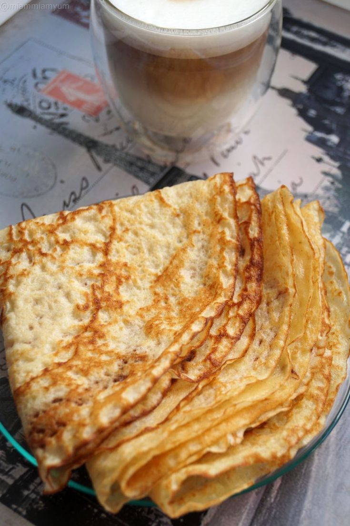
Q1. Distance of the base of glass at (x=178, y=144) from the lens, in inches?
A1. Roughly 17.7 inches

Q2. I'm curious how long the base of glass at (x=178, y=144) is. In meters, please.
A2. Roughly 0.050 meters

